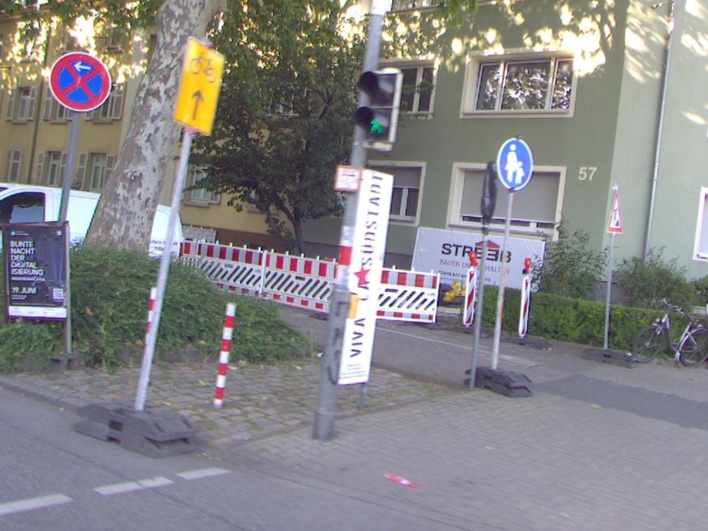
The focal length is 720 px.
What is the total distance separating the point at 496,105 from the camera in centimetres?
1864

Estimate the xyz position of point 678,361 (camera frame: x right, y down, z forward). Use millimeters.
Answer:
(5833, 1655, 12847)

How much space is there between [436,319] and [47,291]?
29.6 ft

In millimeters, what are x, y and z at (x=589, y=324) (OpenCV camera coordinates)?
(4360, 1033, 13211)

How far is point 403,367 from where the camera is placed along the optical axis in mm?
9741

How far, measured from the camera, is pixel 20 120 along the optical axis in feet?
115

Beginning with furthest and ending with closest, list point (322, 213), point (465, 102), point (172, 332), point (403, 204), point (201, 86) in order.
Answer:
point (322, 213)
point (403, 204)
point (465, 102)
point (172, 332)
point (201, 86)

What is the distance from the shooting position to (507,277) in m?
16.9

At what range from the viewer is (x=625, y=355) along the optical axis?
1210 cm

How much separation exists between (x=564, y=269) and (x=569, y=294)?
494 millimetres

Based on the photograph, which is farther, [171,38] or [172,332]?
[171,38]

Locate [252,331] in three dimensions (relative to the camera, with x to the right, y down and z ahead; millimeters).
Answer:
(-1280, 802, 9324)

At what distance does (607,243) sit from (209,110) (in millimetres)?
12761

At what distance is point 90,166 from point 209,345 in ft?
80.1

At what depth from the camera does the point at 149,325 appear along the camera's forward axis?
6784 mm

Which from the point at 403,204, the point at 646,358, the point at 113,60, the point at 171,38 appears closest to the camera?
the point at 171,38

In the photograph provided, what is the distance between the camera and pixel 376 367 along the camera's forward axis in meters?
9.64

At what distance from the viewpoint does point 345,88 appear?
18161 millimetres

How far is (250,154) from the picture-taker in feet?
55.6

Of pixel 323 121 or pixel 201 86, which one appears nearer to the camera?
pixel 201 86

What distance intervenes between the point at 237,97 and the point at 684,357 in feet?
38.0

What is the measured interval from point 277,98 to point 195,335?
13.9m

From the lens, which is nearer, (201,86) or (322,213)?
(201,86)
